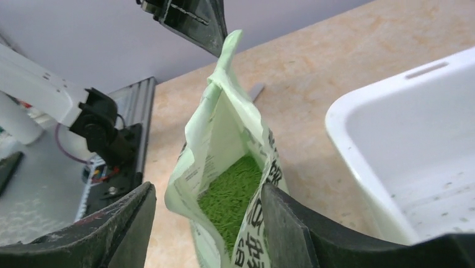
### Sideways move to line up with the litter box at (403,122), please. Report lengths in cm. Use signs: + is right.
19.4

### camera to the litter box distance pls
Report lengths in cm.
26.9

